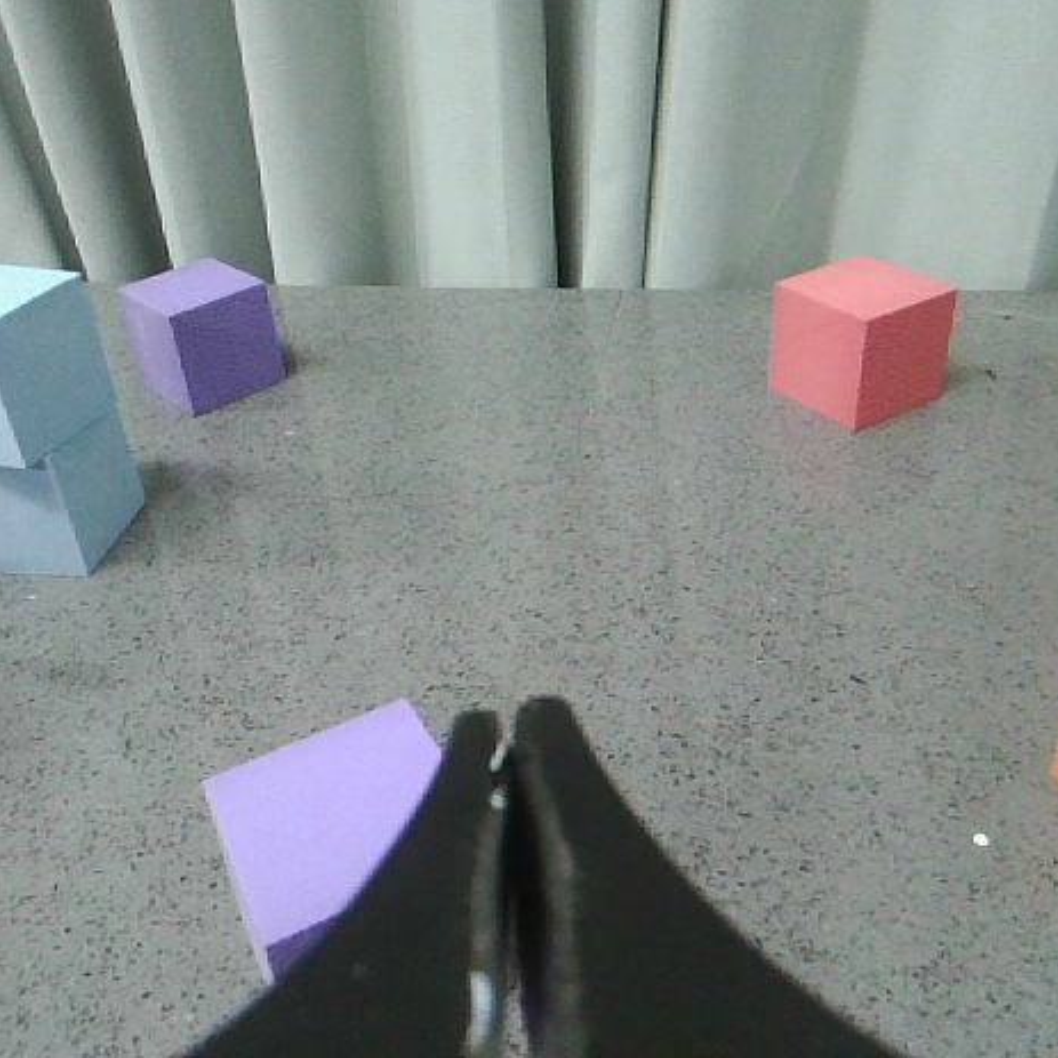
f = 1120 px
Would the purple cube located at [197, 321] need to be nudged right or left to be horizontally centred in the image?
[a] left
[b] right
[b]
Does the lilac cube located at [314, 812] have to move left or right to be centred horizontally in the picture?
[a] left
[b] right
[b]
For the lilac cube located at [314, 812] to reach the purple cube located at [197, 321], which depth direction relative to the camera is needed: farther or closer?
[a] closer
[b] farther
[b]
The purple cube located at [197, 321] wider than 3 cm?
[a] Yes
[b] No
[a]
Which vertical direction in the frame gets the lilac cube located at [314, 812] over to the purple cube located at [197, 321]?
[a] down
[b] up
[b]
